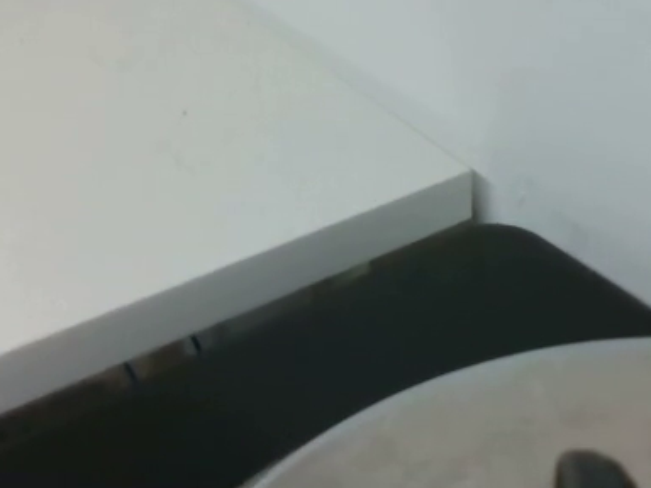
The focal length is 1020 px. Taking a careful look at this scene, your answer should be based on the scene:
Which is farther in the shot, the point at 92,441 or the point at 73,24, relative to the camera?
the point at 73,24

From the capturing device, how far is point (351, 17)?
0.565 m

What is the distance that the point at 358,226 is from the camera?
486 mm

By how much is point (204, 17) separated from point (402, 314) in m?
0.328

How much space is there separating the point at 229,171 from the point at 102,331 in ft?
0.389

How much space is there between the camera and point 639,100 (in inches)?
15.56

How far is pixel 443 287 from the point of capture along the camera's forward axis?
43.3 cm

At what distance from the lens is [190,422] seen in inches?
15.10

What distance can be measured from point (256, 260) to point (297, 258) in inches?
0.90

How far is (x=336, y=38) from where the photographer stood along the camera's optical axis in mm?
587

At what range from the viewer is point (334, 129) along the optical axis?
0.550 meters

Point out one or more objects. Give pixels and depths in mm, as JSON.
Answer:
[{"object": "white ledge", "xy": [87, 212], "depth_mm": 496}]

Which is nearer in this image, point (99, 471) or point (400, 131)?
point (99, 471)

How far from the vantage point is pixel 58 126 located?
0.566 m

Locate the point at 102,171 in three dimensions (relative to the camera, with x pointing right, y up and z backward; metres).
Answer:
(-0.113, 0.037, -0.525)

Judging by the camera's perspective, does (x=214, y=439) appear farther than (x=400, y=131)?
No

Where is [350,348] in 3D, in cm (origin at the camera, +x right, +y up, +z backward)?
(1.0, -4.2, -40.9)

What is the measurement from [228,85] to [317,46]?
61mm
